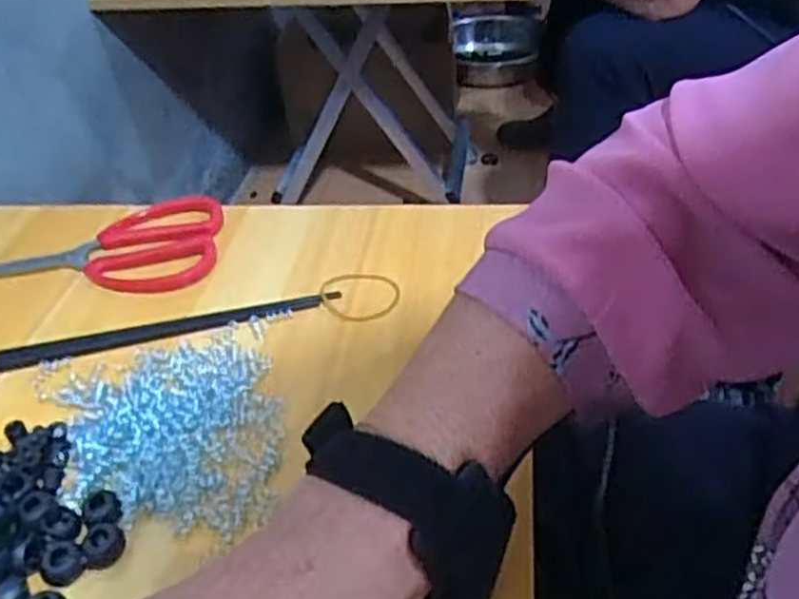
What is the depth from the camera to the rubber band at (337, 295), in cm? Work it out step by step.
Opposite edges: (319, 294), (401, 294)
True size parallel to the image plane: about 5.2 cm
Apparent size = 401 - 319 = 82 px
Focal length: about 760 px
Distance = focal length * true size / apparent size = 760 * 5.2 / 82 = 48.2 cm
